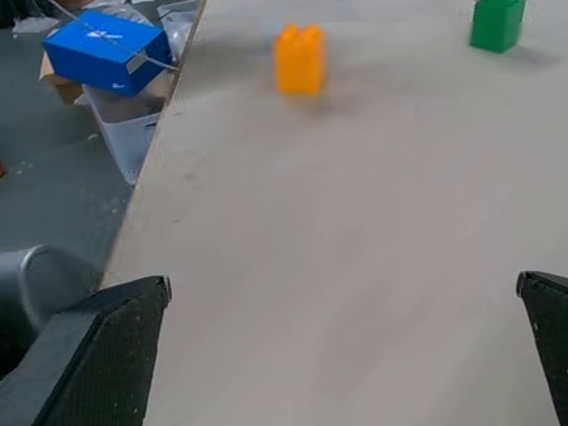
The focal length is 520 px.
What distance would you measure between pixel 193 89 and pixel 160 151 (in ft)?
0.293

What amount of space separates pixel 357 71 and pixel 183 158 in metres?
0.163

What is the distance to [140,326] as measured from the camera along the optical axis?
0.277ft

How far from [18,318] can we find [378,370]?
11.93 inches

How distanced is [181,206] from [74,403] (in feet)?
0.755

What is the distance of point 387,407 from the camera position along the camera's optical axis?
0.179 meters

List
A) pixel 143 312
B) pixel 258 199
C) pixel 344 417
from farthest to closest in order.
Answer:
pixel 258 199 → pixel 344 417 → pixel 143 312

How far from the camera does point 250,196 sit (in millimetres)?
293

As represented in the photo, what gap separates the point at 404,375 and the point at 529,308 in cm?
9.9

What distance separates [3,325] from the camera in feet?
1.274

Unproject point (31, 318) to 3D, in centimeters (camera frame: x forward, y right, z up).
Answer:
(38.9, -18.6, -7.8)

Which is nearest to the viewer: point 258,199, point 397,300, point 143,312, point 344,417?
point 143,312

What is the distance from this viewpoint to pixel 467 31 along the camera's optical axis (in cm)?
46.3

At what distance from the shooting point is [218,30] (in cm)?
50.4

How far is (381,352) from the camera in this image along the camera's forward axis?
0.198m

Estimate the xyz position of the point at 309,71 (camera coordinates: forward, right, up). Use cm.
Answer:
(37.1, 1.9, 10.0)

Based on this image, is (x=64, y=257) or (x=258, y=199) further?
(x=64, y=257)

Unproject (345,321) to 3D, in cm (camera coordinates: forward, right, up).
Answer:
(21.3, 2.6, -4.5)

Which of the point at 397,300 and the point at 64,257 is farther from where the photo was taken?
the point at 64,257

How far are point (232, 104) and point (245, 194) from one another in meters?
0.111

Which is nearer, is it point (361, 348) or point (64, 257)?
point (361, 348)

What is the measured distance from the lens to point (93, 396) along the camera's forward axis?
2.67 inches

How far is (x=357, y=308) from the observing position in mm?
218
